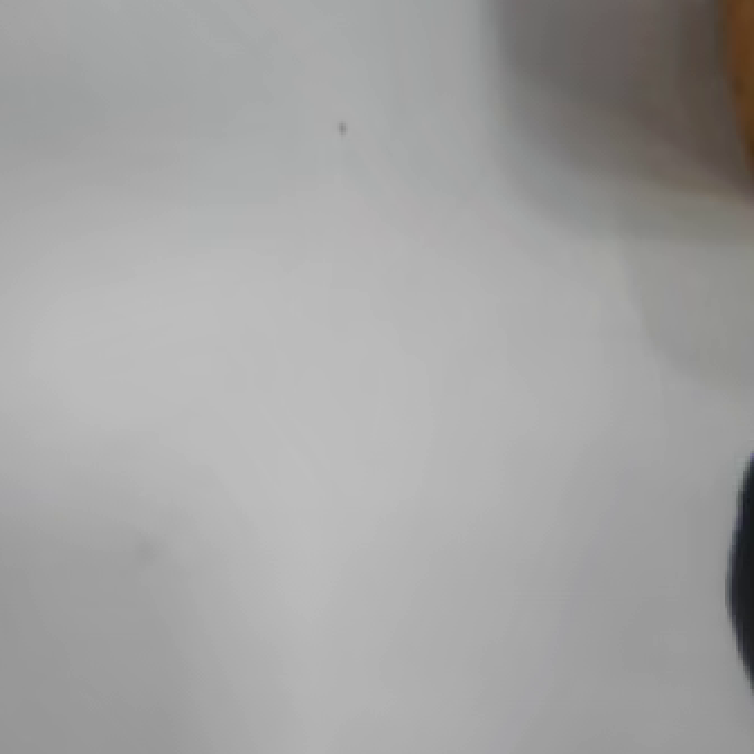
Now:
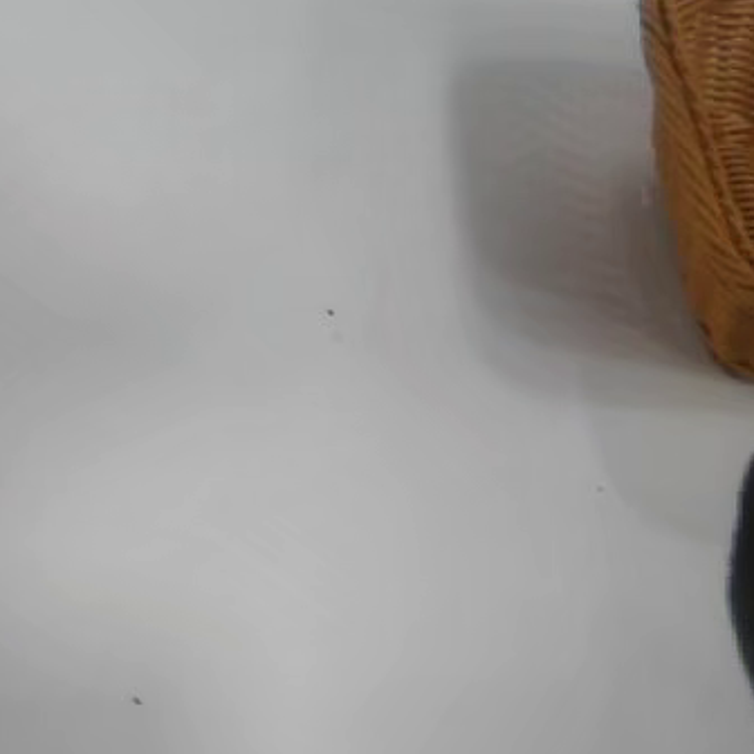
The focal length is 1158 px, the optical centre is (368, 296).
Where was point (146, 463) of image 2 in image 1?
[148, 295]
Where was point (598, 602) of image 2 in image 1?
[622, 447]
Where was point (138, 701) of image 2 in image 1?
[144, 547]
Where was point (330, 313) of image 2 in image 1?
[345, 127]
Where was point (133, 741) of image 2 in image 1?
[140, 588]
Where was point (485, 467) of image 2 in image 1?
[509, 302]
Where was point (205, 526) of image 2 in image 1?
[211, 364]
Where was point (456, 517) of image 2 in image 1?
[476, 355]
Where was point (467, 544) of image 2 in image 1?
[487, 384]
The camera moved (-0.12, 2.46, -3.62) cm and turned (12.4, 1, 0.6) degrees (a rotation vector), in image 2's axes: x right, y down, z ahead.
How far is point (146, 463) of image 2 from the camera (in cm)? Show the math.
In image 1: (148, 295)
Lens distortion: small
With the camera's turn undone = (148, 295) rotated by (-12.4, -1, -0.6) degrees = (123, 553)
Disparity in y = 553 - 463 = 90 px
Pixels from centre = 553 - 296 = 257 px
Depth = (focal length * move down - pixels from centre * move ahead) / disparity = (1158 * 2.46 - 257 * (-3.62)) / 90 = (2848.68 - (-930.34)) / 90 = 3779.02 / 90 = 42.0 cm
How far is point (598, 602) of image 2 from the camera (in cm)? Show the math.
In image 1: (622, 447)
Lens distortion: small
With the camera's turn undone = (622, 447) rotated by (-12.4, -1, -0.6) degrees = (617, 710)
Disparity in y = 710 - 602 = 108 px
Pixels from centre = 710 - 296 = 414 px
Depth = (focal length * move down - pixels from centre * move ahead) / disparity = (1158 * 2.46 - 414 * (-3.62)) / 108 = (2848.68 - (-1498.68)) / 108 = 4347.36 / 108 = 40.3 cm
